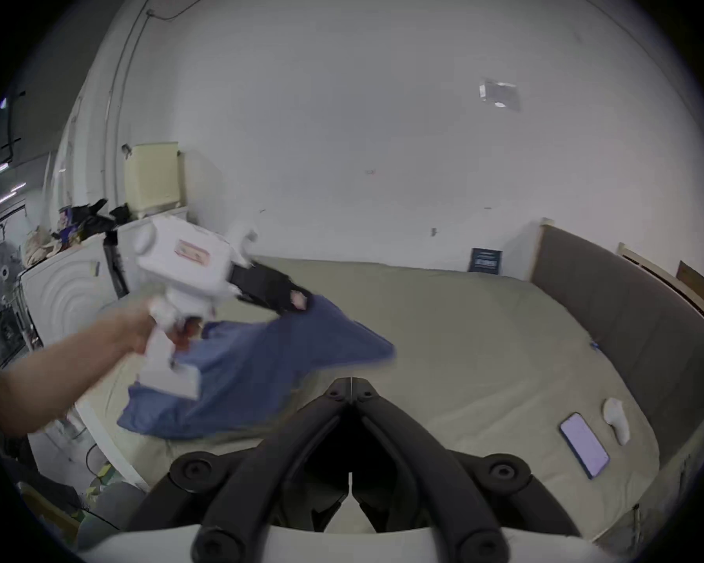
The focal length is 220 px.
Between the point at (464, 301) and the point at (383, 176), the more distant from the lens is the point at (383, 176).
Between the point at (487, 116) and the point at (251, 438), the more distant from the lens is the point at (487, 116).
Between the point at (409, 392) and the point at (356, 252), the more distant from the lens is the point at (356, 252).
